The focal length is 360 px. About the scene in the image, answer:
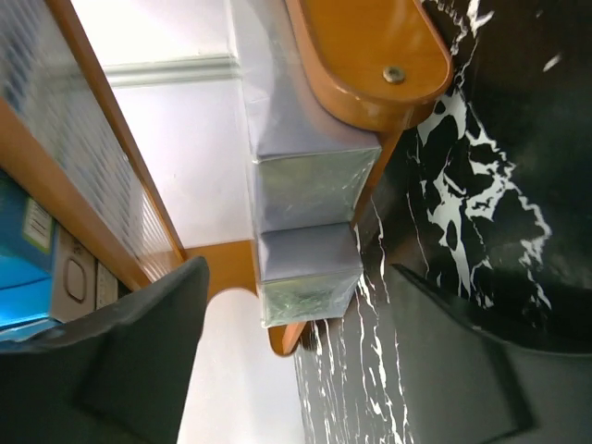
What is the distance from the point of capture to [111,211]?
0.262 metres

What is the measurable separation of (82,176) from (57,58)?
69 mm

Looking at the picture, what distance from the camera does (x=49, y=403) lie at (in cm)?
6.0

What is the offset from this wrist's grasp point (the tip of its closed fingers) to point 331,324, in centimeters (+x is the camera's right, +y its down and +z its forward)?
(2.9, 6.5, 16.1)

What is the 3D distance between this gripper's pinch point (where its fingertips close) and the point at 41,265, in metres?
0.118

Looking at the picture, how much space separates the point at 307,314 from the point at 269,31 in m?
0.109

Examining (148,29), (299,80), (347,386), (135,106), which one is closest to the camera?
(299,80)

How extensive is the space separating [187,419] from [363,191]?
0.687m

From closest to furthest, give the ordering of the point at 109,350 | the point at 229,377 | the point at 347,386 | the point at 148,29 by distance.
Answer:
1. the point at 109,350
2. the point at 347,386
3. the point at 148,29
4. the point at 229,377

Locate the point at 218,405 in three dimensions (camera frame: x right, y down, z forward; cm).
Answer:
(-15.0, 33.3, 66.7)

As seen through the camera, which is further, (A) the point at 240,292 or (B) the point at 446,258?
(A) the point at 240,292

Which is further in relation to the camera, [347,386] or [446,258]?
[347,386]

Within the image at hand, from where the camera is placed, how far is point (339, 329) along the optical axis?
0.931ft

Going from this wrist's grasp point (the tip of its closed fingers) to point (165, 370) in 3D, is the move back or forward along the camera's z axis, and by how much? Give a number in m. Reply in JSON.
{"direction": "back", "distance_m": 0.042}

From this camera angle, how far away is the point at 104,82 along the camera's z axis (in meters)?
0.273

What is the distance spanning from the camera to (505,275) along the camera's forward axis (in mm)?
98

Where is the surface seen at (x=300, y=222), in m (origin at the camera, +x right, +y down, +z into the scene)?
(0.000, -0.001, 0.130)

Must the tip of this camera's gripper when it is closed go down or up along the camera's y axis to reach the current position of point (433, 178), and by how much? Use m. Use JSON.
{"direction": "up", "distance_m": 0.036}

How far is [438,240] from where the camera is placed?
0.128 meters

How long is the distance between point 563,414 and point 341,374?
258 millimetres

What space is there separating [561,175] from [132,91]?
0.663m

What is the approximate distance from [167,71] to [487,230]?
0.613 meters

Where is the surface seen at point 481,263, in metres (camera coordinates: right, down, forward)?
(0.054, 0.011, 0.107)

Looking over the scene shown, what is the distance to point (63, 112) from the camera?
8.17 inches

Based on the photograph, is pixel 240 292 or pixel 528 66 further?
pixel 240 292

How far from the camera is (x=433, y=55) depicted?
0.347ft

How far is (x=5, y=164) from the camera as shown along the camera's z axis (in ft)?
0.468
